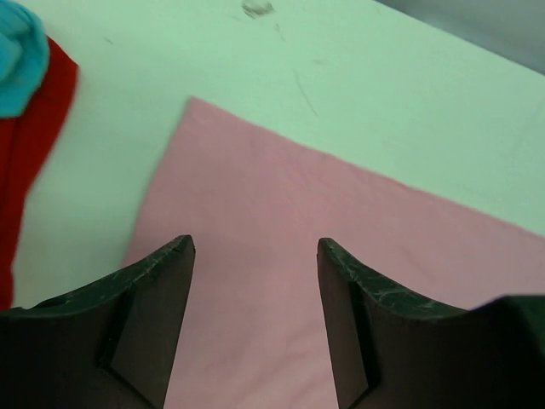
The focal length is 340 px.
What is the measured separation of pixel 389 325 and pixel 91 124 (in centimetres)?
23.9

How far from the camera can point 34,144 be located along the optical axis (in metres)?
0.215

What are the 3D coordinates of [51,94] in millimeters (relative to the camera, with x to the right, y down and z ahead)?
(-141, -75, 217)

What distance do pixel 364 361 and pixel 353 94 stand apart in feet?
0.820

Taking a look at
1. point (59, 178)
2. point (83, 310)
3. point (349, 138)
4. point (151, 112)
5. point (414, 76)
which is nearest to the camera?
point (83, 310)

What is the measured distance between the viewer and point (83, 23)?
242 mm

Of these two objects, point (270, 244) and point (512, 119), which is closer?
point (270, 244)

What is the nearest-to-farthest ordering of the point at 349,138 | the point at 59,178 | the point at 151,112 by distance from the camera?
1. the point at 59,178
2. the point at 151,112
3. the point at 349,138

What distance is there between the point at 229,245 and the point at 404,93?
0.669ft

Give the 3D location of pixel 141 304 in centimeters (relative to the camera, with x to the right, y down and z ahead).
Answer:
(-3.4, 2.7, 9.1)

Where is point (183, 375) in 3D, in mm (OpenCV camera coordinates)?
(-55, 112, 221)

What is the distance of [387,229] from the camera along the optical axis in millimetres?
270

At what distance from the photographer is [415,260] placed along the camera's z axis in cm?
27.2

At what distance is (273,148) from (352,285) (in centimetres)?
18.2

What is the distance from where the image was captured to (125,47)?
0.808ft

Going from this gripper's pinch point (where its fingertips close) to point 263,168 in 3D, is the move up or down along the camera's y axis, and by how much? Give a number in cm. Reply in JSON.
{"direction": "up", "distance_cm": 4.7}

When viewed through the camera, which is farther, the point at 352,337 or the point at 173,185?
the point at 173,185

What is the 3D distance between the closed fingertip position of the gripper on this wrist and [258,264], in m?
0.097

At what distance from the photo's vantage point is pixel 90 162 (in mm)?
229

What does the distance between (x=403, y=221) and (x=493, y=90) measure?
16.8 centimetres

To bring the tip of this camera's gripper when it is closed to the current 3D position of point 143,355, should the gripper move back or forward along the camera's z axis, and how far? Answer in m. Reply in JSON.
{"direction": "back", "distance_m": 0.056}

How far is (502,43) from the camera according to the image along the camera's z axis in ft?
1.081

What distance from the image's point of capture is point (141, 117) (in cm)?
24.1

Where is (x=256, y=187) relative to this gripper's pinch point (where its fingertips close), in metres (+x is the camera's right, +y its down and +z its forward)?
(-0.002, -0.032, 0.102)

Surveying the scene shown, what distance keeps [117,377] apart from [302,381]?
190mm

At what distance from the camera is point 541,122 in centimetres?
32.5

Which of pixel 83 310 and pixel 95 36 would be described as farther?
pixel 95 36
